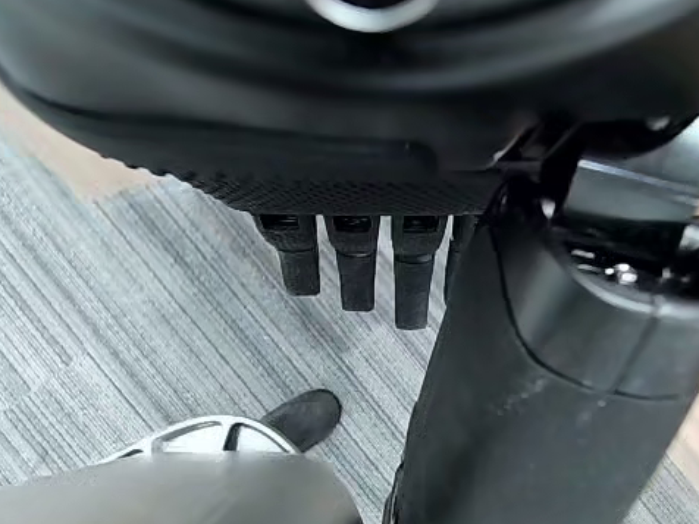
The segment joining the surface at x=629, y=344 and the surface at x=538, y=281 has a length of 0.5 inches.
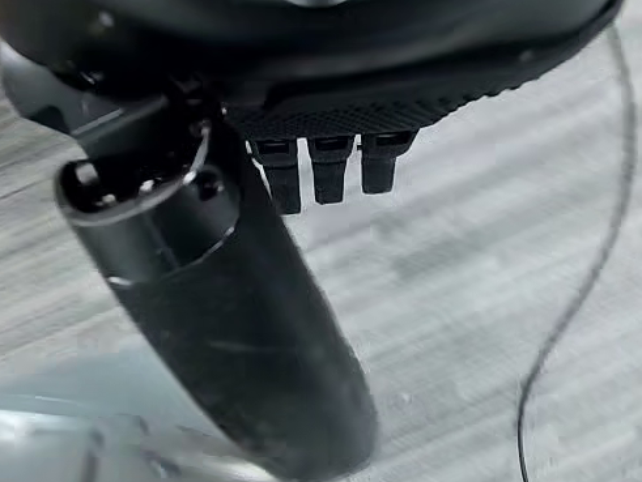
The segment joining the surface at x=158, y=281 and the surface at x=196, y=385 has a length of 1.2 inches.
